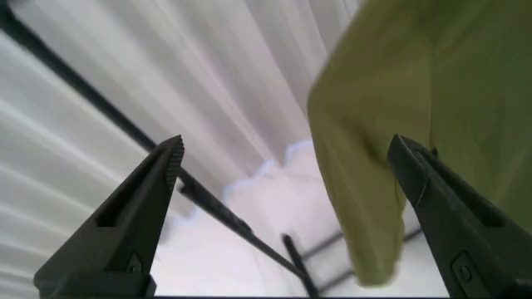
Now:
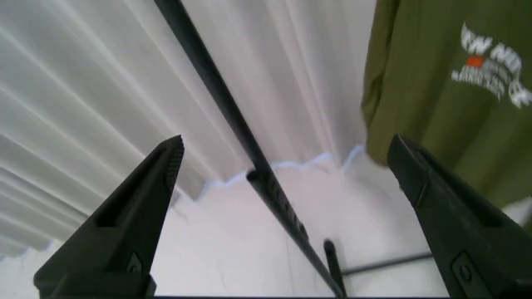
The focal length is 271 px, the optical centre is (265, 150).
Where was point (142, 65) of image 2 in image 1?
[79, 126]
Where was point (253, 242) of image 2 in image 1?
[223, 256]
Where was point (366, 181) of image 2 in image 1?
[305, 174]
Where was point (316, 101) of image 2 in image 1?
[243, 120]
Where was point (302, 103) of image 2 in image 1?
[232, 124]
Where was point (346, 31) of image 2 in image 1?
[249, 59]
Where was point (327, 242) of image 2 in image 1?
[284, 236]
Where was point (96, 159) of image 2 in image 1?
[54, 224]
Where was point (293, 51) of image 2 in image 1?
[210, 84]
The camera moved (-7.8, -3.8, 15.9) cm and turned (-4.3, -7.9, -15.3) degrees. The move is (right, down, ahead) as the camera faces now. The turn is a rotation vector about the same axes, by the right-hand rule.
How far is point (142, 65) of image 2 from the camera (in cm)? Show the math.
In image 1: (79, 126)
Lens distortion: small
Corrected for the turn = (79, 126) rotated by (4.3, 7.9, 15.3) degrees = (141, 67)
Parallax in y = 67 - 65 = 2 px, too small to triangulate
Estimated depth: about 92.0 cm
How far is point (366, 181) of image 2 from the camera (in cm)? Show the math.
In image 1: (305, 174)
Lens distortion: small
Corrected for the turn = (305, 174) rotated by (4.3, 7.9, 15.3) degrees = (338, 169)
Parallax in x = 338 - 366 = -28 px
Pixels from centre = 338 - 265 = 73 px
Depth = (focal length * move right - pixels from centre * move ahead) / parallax = (271 * (-7.8) - 73 * 15.9) / (-28) = (-2113.8 - 1160.7) / (-28) = -3274.5 / (-28) = 116.9 cm
